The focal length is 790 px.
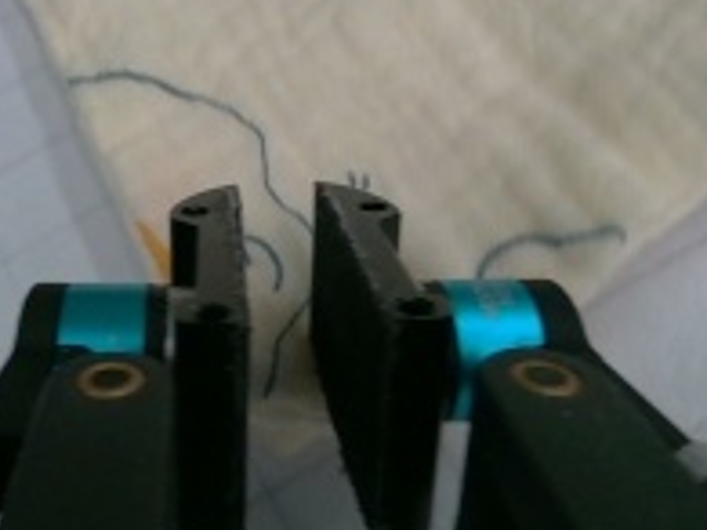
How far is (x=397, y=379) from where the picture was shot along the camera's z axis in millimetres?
76

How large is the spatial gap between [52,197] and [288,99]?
0.047 metres

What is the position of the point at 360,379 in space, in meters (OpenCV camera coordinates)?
(0.000, 0.012, 0.083)

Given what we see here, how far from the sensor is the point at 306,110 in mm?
139

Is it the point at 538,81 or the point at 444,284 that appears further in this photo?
the point at 538,81

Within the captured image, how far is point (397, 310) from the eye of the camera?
0.252ft

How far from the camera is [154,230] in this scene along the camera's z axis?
0.132 metres

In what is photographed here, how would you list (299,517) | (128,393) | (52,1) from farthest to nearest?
(52,1) > (299,517) > (128,393)

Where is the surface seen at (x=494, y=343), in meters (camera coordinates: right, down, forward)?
(0.013, 0.007, 0.079)

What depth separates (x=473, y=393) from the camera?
0.237 ft

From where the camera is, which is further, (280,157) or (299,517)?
(280,157)

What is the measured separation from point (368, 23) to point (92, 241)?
64mm

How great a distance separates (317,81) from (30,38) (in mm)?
65

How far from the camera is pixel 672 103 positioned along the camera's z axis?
0.131 meters

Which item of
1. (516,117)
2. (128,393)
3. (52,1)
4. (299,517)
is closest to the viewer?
(128,393)

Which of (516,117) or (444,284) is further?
(516,117)

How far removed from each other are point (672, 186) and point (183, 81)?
0.273 feet

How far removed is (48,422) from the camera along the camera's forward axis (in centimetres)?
6.0

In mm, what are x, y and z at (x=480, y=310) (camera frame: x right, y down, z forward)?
(12, 4, 80)

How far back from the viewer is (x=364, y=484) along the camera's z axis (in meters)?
0.084

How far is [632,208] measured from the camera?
4.89 inches

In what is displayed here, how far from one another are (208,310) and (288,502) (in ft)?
0.147
